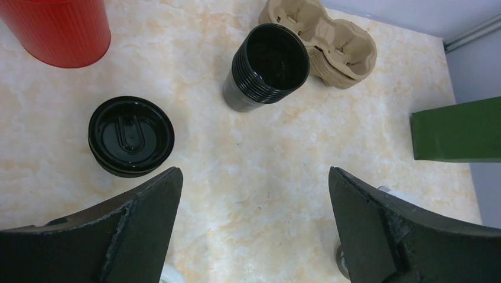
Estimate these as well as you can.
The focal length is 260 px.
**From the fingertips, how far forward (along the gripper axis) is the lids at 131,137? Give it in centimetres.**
12 centimetres ahead.

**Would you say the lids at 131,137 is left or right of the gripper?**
Easy: left.

